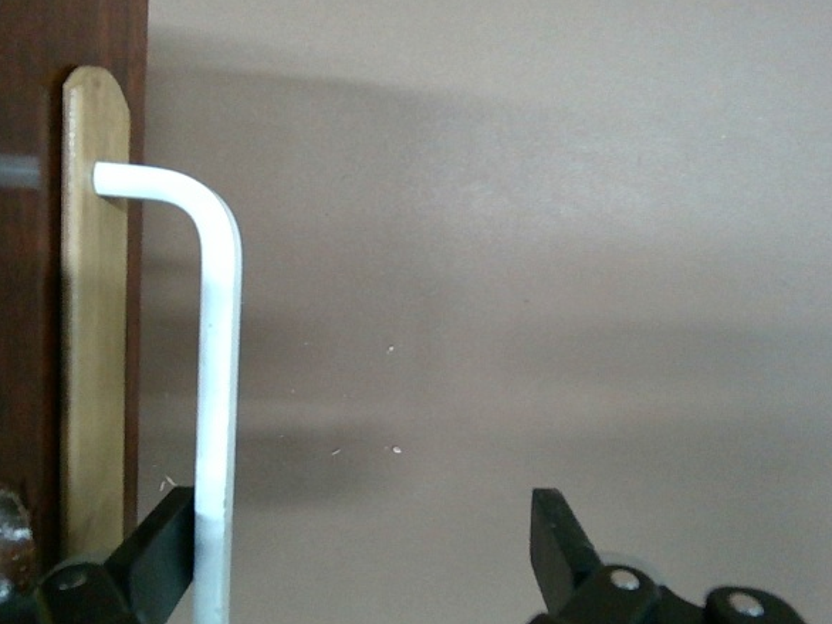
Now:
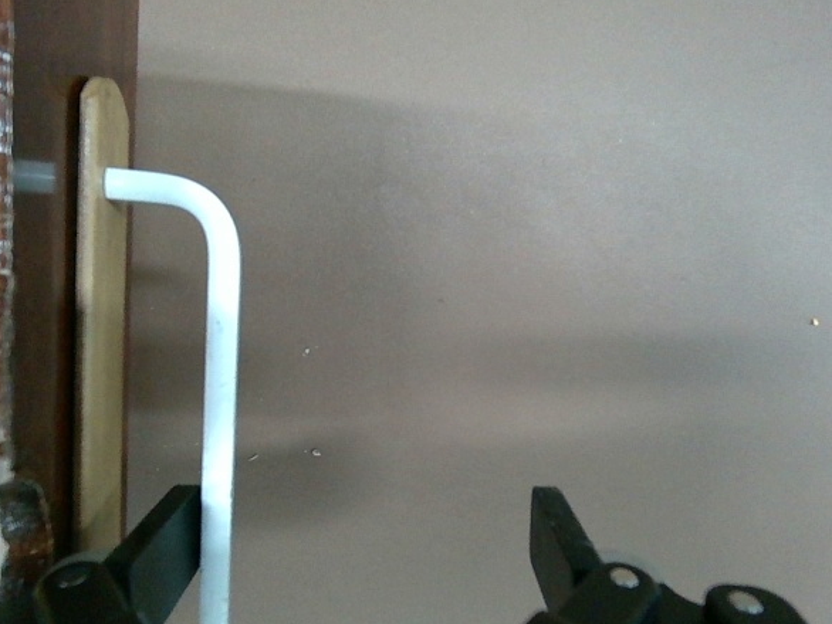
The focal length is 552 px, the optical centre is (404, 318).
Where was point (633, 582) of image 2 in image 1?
on the gripper
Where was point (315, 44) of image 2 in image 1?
[409, 37]
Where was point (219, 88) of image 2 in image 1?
[312, 83]
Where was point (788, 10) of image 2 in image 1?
out of view
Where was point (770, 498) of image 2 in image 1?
out of view
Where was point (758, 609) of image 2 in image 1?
on the gripper
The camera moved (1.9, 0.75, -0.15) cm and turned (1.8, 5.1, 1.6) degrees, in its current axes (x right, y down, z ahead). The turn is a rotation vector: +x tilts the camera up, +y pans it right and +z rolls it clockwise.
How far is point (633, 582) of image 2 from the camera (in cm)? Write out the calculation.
Match in image 1: it moves with the camera, so can't triangulate
Estimated depth ≈ 10.5 cm
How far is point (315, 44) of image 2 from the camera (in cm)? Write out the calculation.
Match in image 1: (409, 37)
Lens distortion: small
Corrected for the turn = (409, 37) rotated by (-1.8, -5.1, -1.6) degrees = (353, 58)
Shift in x = 353 − 315 = 38 px
Pixels from centre = 353 − 404 = -51 px
Depth = (focal length × move right − pixels from centre × move ahead) ÷ shift = (552 × 1.9 − (-51) × (-0.15)) ÷ 38 = (1048.8 − 7.65) ÷ 38 = 1041.15 ÷ 38 = 27.4 cm
